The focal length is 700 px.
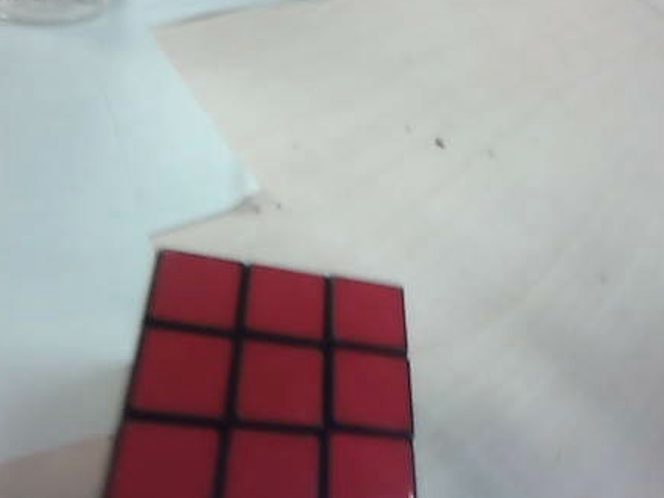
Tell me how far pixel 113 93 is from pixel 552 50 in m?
0.22

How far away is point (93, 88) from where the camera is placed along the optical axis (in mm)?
250

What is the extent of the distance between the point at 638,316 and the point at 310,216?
131 millimetres

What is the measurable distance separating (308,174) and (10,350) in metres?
0.11

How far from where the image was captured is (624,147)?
32.5 centimetres

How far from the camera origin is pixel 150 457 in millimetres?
126

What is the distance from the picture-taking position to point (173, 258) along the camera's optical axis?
0.15 metres

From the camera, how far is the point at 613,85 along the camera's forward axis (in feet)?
1.16

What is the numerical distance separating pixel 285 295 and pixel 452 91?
0.19m

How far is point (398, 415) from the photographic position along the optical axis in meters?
0.14

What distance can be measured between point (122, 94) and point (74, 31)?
35 mm

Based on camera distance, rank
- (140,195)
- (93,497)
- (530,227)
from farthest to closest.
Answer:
(530,227), (140,195), (93,497)

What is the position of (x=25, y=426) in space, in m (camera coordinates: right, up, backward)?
(-0.076, -0.044, -0.179)

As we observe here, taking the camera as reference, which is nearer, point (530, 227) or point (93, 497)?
point (93, 497)

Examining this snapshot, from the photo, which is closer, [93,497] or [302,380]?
[302,380]

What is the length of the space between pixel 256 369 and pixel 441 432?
9.0cm

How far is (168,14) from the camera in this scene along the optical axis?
11.19 inches

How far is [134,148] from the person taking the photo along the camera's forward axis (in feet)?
0.79

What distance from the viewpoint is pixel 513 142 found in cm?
30.2

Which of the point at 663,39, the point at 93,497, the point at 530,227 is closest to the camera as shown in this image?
the point at 93,497

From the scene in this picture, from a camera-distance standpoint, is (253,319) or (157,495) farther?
(253,319)

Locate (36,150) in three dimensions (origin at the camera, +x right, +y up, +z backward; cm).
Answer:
(-9.4, 3.1, -22.8)

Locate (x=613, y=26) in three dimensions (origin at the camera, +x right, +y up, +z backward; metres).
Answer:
(0.161, 0.127, -0.391)
